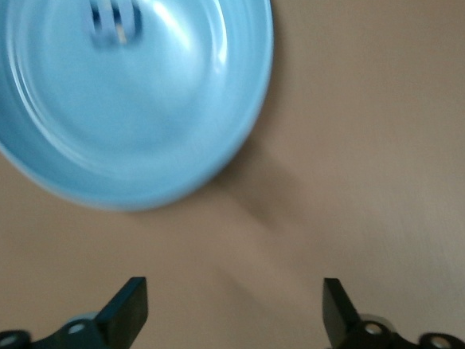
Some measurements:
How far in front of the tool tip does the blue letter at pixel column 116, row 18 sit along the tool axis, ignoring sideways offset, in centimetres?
4 centimetres
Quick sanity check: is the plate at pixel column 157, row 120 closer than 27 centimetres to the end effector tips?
Yep
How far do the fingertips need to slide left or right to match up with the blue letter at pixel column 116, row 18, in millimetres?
77 millimetres left
